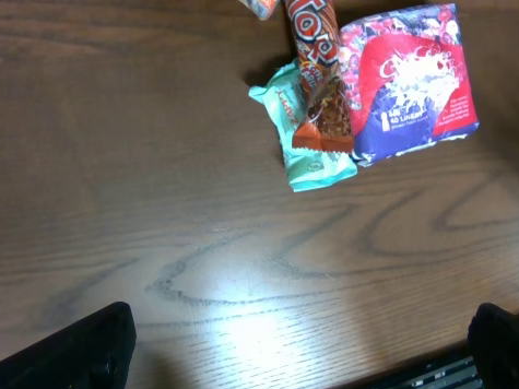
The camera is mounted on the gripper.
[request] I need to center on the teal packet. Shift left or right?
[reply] right
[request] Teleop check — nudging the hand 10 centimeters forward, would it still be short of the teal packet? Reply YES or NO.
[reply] YES
